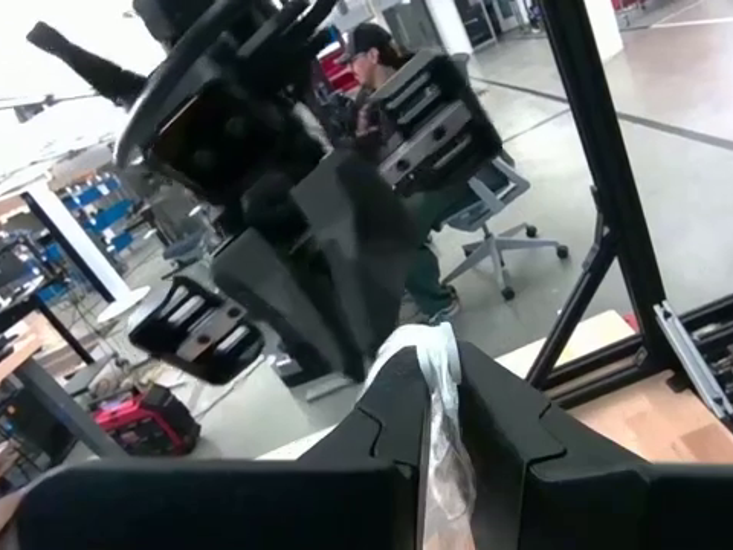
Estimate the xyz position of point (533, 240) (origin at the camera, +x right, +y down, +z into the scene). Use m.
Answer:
(0.940, -0.193, 2.725)

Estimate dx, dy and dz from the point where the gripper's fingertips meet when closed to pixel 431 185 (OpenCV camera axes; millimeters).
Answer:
(11, -58, 101)

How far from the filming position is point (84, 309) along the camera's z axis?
13.798 feet

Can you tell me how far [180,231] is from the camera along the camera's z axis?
5489 mm

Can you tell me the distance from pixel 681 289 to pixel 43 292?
4.181m

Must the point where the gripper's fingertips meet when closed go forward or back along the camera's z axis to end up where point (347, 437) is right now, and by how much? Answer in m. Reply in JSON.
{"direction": "back", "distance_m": 0.045}

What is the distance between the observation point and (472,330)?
2.415 m

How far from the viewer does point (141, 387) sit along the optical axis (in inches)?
107.93

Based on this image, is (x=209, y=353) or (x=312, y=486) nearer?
(x=312, y=486)

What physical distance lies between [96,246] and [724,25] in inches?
234.53

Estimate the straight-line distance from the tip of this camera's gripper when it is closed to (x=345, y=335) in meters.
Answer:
0.068

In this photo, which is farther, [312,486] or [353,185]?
[353,185]

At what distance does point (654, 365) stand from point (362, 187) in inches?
25.94

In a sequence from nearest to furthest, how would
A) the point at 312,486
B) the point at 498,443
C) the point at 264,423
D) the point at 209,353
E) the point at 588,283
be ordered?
the point at 312,486 < the point at 498,443 < the point at 209,353 < the point at 588,283 < the point at 264,423

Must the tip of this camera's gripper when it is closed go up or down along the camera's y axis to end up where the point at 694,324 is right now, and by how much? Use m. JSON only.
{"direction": "down", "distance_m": 0.053}

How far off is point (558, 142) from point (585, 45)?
3939 mm

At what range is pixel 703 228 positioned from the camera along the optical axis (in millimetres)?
2213

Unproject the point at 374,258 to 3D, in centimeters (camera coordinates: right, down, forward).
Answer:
(0.3, -0.6, 18.5)

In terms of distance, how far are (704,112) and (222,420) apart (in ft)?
12.161

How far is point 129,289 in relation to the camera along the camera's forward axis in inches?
137.60

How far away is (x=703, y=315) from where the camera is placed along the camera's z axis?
69.4 cm

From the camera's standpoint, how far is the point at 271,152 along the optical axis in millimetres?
203

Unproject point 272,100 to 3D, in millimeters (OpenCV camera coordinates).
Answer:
(-36, -68, 195)

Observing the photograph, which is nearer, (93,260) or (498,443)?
(498,443)

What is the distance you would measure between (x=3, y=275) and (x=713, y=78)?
5612 millimetres

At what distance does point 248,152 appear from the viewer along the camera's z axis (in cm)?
19.9

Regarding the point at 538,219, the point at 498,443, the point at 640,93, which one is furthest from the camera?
the point at 640,93
